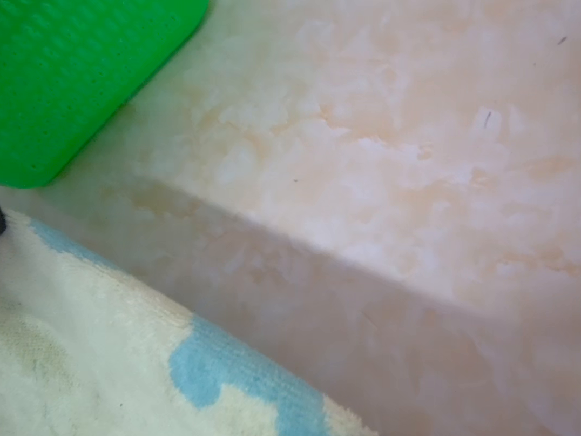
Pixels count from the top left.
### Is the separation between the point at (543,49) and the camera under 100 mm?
nope

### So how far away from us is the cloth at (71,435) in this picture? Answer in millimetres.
about 201 mm

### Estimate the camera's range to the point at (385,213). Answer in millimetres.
about 168 mm

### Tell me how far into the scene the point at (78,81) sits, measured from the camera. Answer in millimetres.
about 258 mm

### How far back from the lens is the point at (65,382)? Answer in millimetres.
about 204 mm

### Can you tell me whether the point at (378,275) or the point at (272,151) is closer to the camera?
the point at (378,275)

